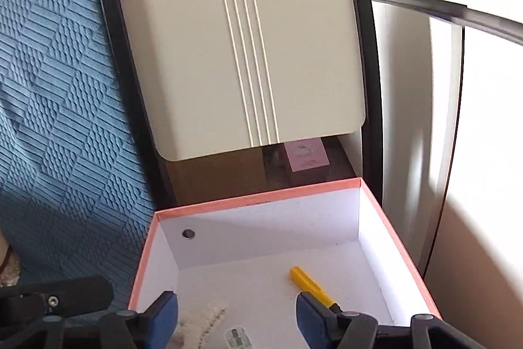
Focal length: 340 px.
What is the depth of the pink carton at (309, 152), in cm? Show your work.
Physical span ≈ 15.9 cm
Edge pixels: (287, 157), (325, 150)
Apparent span = √((325 - 287)² + (157 - 150)²) = 39 px
Depth = focal length · physical span / apparent span = 340 · 15.9 / 39 = 138.6 cm
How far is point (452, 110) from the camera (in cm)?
39.6
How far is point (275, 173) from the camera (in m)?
1.370
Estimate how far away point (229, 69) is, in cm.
41.0
